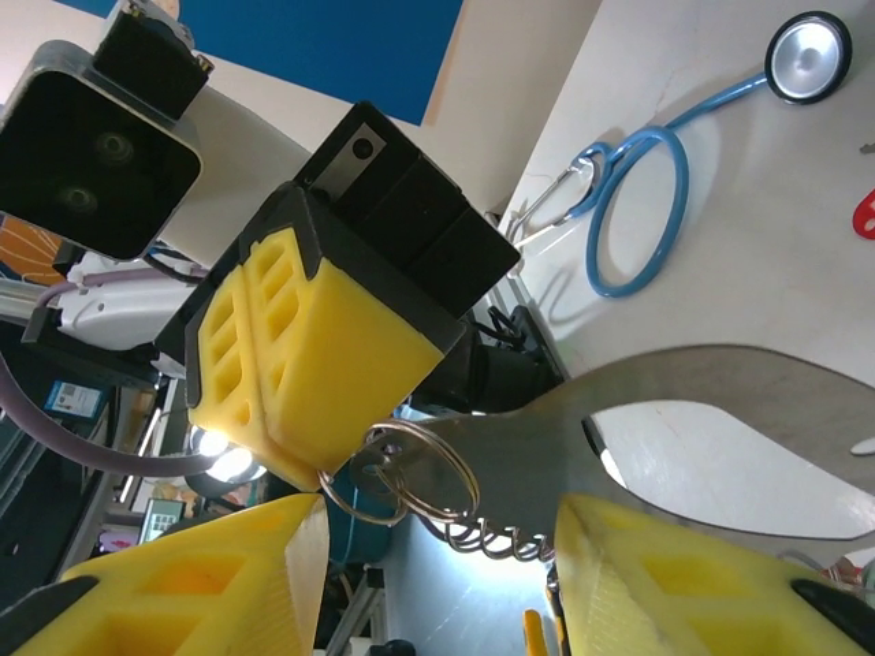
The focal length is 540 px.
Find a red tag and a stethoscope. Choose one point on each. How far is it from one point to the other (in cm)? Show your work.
Red tag: at (864, 215), depth ≈ 25.1 cm
Stethoscope: at (810, 51), depth ≈ 28.1 cm
Difference across the image ≈ 9.3 cm
Depth difference = 28.1 − 25.1 = 3.0 cm
Straight-line distance = √(difference across the image² + depth difference²) = √(9.3² + 3.0²) = 9.8 cm
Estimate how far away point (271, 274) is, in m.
0.125
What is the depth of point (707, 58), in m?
0.381
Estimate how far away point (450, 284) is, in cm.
16.8
